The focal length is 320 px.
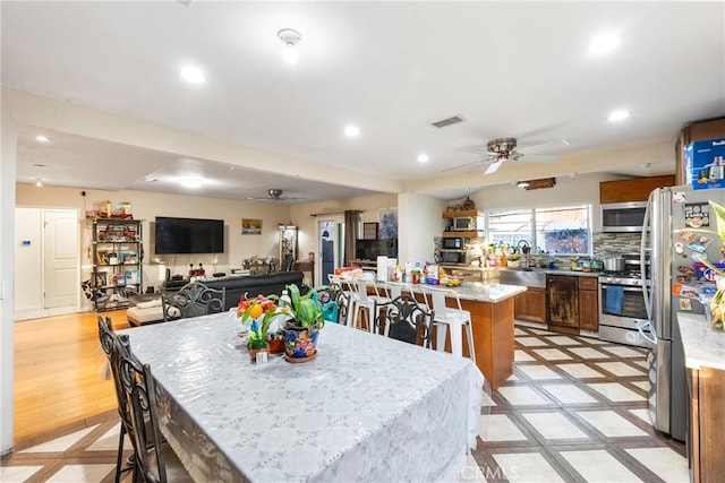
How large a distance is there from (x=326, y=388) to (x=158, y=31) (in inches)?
76.9

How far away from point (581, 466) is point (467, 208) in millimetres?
4872

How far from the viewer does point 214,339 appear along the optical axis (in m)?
1.99

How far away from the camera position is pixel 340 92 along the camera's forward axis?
2.31m

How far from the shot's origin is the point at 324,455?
0.90 metres

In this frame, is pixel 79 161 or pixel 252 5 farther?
pixel 79 161

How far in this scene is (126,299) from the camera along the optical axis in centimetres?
636

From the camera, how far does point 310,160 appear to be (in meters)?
4.19

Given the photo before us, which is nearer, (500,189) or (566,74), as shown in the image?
(566,74)

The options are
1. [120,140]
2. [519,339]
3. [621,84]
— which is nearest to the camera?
[621,84]

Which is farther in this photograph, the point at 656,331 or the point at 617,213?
the point at 617,213

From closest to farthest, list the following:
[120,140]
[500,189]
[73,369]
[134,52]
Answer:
1. [134,52]
2. [120,140]
3. [73,369]
4. [500,189]

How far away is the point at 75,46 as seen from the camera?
5.81 feet

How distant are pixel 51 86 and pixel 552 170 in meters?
5.06

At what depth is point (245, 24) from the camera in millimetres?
1576

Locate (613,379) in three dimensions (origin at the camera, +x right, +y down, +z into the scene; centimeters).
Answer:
(246, 135, 309)

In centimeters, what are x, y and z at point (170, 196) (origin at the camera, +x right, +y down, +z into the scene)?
(-445, -105, 731)

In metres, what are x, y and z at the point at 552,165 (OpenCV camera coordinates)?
(2.49, -1.00, 4.14)

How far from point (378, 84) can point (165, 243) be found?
6714 millimetres

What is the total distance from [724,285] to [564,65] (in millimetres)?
1511

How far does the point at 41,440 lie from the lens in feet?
7.34

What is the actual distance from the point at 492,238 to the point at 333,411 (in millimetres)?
5697

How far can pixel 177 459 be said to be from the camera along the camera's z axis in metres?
1.35
